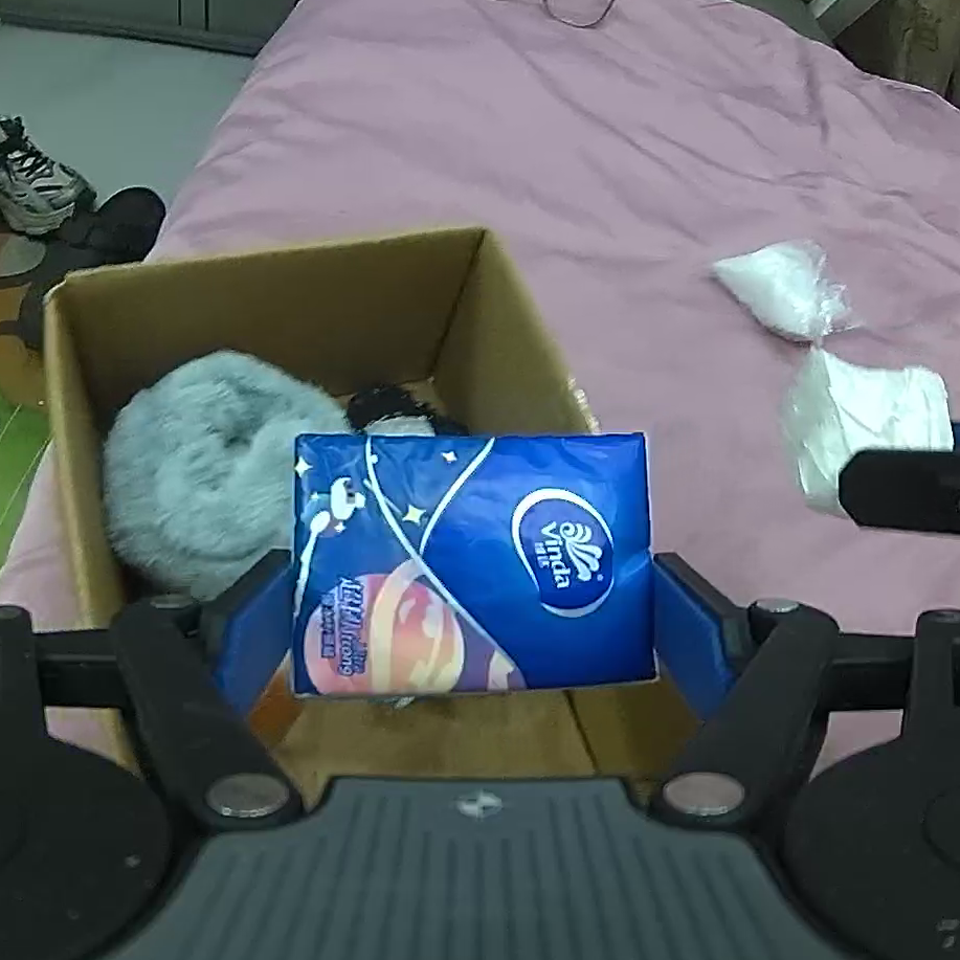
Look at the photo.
| depth to the grey fluffy ball at (197, 474) | 0.22 metres |
| the blue tissue pack at (452, 563) camera range | 0.14 metres |
| farther from camera (the box at (434, 313) vs the pink cloth at (655, 143)) | the pink cloth |
| the blue tissue pack at (452, 563) width (real) | 0.07 metres |
